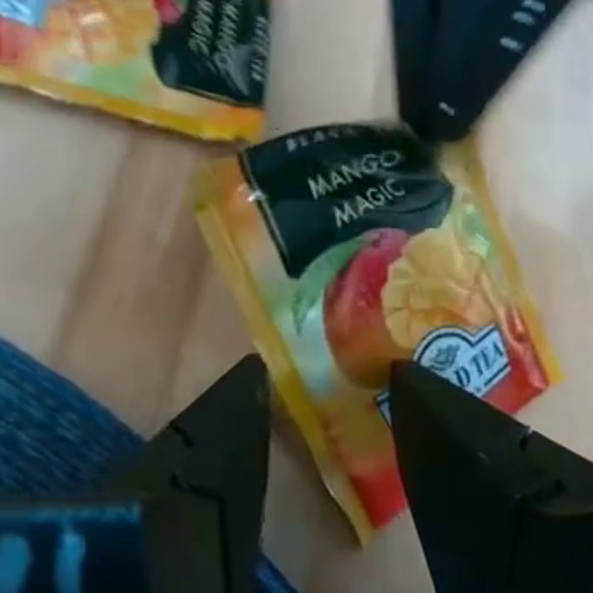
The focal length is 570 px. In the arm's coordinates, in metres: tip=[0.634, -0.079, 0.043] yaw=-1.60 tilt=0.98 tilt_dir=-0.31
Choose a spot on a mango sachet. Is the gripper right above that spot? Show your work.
Mango sachet: at (376, 304)
Going straight down, the gripper lands at: (336, 381)
Gap right in the picture ~ 0.003 m
Gap up in the picture ~ 0.011 m
Picture right, in the arm's axes = (cos(yaw), sin(yaw)) = (cos(-1.60), sin(-1.60)) = (-0.029, -1.000)
Picture up, in the arm's axes = (-sin(yaw), cos(yaw)) = (1.000, -0.029)
Move = gap right * picture right + gap up * picture up = 0.003 * (-0.029, -1.000) + 0.011 * (1.000, -0.029) = (0.011, -0.003) m
Goal = tip + move = (0.634, -0.079) + (0.011, -0.003) = (0.645, -0.082) m
Distance to move = sqrt(0.011**2 + (-0.003)**2) = 0.011 m
Lined up (within 0.02 m)? 0.011 < 0.02, so yes
